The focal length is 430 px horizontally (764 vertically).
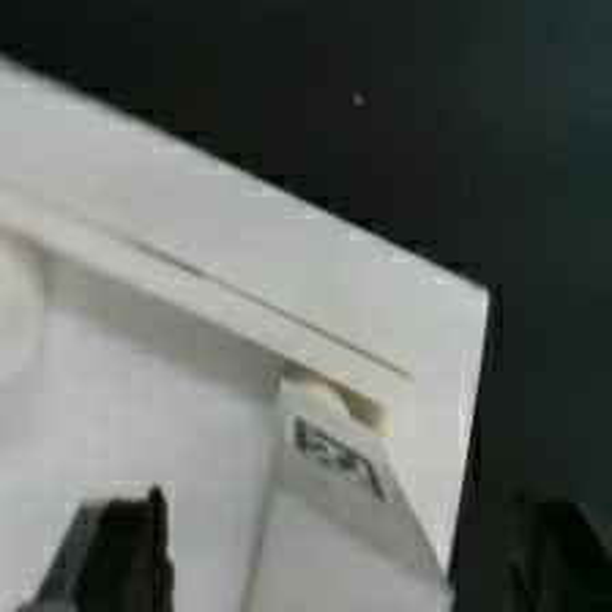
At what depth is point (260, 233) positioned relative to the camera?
13.0cm

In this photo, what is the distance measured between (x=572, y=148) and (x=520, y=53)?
1.11 inches

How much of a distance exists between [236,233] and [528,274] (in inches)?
4.33

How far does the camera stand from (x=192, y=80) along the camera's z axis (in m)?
0.158

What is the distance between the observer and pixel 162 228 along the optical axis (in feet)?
0.424

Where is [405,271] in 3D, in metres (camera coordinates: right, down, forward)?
(0.029, -0.005, 0.132)

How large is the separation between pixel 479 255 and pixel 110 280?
0.135 m

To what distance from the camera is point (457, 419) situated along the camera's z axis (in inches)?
5.23

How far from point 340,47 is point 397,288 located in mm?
60

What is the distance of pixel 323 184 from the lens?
0.526ft

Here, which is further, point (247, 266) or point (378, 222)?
point (378, 222)

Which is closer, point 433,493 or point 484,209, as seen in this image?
point 433,493

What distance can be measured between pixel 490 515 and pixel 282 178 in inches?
4.17

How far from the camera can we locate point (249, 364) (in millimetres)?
158

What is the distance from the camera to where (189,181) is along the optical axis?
129mm

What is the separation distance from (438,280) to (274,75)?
0.073 meters

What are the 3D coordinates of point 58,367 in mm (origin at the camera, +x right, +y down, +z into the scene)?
(-90, 13, 156)

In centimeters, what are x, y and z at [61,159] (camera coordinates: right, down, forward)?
(-7.4, -2.4, 12.9)

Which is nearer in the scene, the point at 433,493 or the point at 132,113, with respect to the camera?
the point at 433,493

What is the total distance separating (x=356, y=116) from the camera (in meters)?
0.160

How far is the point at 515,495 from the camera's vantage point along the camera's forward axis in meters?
0.164
